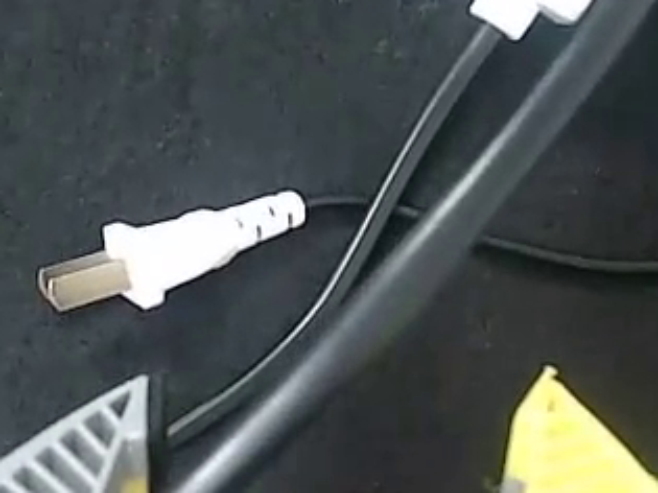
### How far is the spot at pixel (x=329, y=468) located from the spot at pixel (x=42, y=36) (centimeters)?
About 10.5 centimeters apart.

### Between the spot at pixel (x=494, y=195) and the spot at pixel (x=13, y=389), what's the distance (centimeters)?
Estimated: 11.7 centimeters.

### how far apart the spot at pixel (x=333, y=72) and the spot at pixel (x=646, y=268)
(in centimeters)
That's roughly 7.5 centimeters.

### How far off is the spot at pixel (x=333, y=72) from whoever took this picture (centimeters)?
I'd say 20.1 centimeters.

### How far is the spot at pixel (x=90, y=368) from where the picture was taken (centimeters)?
It's roughly 18.2 centimeters from the lens.

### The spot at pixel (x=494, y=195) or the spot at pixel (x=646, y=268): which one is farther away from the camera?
The spot at pixel (x=646, y=268) is deeper.

